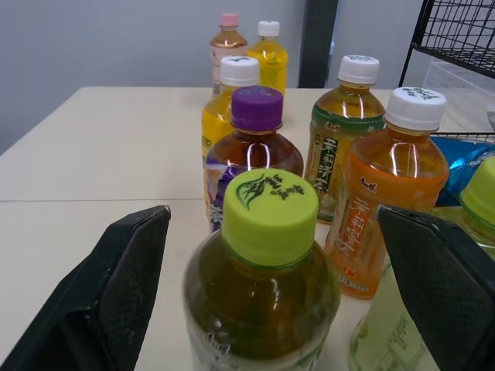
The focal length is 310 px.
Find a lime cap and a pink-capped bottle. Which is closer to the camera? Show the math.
Lime cap: pixel (271, 204), depth ≈ 8.9 cm
Pink-capped bottle: pixel (227, 44), depth ≈ 46.1 cm
Compare the depths: 8.9 < 46.1
Answer: lime cap
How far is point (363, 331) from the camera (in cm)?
17.0
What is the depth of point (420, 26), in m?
0.287
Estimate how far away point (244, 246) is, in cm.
9.1
